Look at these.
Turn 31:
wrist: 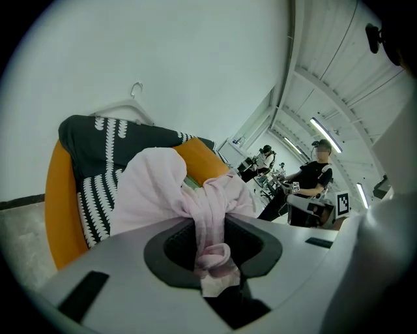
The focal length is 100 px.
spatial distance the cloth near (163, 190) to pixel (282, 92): 291.7 centimeters
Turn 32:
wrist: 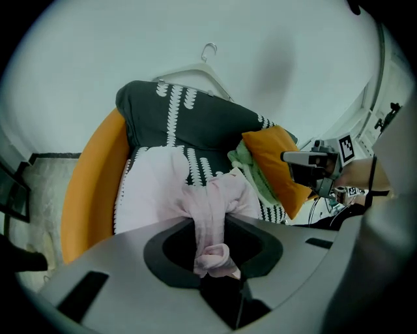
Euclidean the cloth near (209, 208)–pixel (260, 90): 63.2 centimeters
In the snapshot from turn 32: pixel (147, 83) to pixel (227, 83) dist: 35.6 centimeters
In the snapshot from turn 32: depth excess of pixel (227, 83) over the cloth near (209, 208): 29.0 centimeters
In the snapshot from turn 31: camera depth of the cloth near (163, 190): 10.7 centimeters
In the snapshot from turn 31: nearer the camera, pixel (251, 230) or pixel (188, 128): pixel (251, 230)
